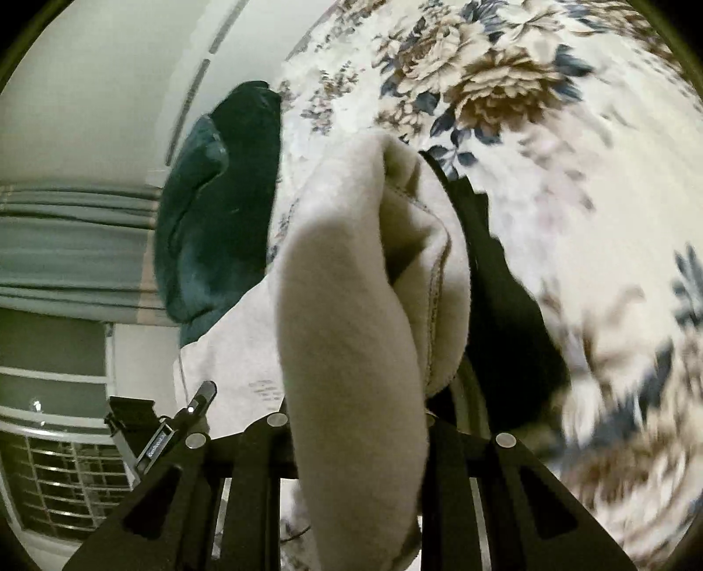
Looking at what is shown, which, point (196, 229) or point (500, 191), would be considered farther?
point (196, 229)

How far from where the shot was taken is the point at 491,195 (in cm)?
21.8

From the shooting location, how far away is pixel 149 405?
250 mm

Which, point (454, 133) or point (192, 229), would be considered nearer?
point (454, 133)

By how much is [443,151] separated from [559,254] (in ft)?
0.549

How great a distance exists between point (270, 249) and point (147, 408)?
1.246 feet

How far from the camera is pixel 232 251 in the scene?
1.610 ft

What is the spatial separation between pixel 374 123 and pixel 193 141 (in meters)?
0.569

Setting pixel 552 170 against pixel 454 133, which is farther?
pixel 454 133

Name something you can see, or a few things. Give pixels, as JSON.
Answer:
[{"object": "grilled window", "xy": [66, 475]}]

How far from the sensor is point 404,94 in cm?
29.6

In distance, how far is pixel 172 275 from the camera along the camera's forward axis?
28.98 inches

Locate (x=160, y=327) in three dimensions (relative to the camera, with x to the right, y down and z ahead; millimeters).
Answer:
(-972, 157, 1144)

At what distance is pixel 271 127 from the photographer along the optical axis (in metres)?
0.569

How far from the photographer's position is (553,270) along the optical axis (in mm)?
177

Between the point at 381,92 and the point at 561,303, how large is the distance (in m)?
0.379

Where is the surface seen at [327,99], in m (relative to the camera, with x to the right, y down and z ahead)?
(-0.044, -0.398, 0.436)

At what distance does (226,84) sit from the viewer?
0.794 metres
